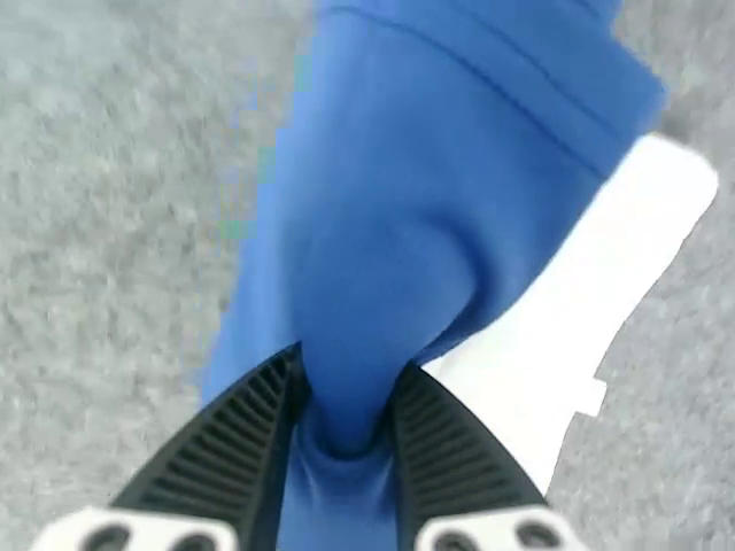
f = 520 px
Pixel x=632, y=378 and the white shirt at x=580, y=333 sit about 5 centimetres from each other.
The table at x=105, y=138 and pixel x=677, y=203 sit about 24 centimetres from each other.
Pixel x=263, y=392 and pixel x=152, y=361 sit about 15 centimetres from each other.
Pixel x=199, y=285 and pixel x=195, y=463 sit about 16 centimetres from each other.
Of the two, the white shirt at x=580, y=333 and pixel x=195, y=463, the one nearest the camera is pixel x=195, y=463.
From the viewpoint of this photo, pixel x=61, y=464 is 25 centimetres away.
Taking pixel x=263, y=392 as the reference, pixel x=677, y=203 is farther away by 10 centimetres.
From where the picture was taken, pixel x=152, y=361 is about 24 centimetres away.
